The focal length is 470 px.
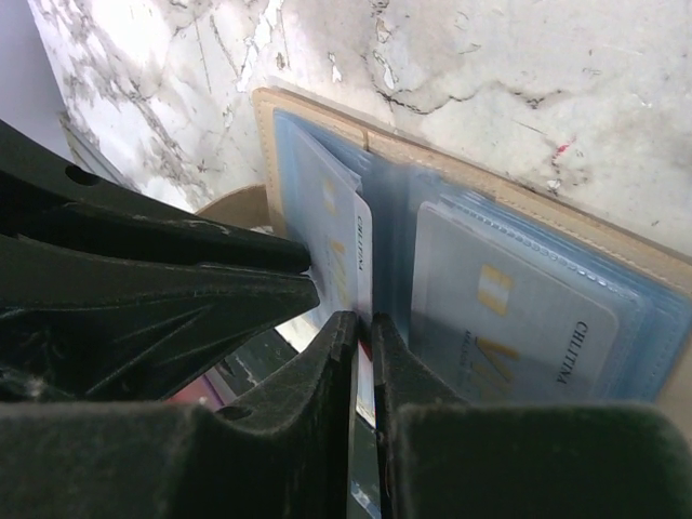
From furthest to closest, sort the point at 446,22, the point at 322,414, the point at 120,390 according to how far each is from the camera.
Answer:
the point at 120,390
the point at 446,22
the point at 322,414

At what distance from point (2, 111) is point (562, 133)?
63.1 cm

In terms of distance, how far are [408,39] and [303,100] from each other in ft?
0.171

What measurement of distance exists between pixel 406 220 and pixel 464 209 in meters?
0.021

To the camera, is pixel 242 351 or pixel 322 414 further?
pixel 242 351

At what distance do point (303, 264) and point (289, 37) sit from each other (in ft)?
0.256

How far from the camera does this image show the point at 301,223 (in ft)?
0.575

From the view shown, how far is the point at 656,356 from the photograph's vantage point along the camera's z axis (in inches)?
3.26

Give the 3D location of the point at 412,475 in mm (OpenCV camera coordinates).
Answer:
(4, 14, 30)

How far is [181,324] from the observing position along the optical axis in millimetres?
156

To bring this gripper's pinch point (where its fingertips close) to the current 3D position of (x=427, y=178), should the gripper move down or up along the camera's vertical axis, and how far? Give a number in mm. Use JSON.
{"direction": "up", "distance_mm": 40}

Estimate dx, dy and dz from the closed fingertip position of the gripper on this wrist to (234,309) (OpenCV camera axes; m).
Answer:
(-0.043, -0.003, 0.010)

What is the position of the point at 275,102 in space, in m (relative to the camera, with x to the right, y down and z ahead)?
(-0.024, -0.054, 0.163)

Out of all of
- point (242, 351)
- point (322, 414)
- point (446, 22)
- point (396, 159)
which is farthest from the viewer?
point (242, 351)

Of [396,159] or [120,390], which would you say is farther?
[120,390]

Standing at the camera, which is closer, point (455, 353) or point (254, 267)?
point (455, 353)

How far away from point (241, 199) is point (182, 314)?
64 mm

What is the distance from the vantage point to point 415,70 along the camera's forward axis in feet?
0.374

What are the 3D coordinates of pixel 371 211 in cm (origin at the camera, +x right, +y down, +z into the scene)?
(0.8, -1.4, 13.6)

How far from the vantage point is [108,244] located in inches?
6.02

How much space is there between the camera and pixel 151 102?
0.940ft

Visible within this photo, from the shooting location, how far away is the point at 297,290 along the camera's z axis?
165mm

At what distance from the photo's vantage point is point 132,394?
16.4 centimetres

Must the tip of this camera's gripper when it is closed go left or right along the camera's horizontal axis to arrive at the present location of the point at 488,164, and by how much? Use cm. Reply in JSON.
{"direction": "right", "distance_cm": 2.7}

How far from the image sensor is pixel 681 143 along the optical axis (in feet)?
0.240

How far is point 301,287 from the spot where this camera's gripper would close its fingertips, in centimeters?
2.9

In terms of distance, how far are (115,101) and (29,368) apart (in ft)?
0.912
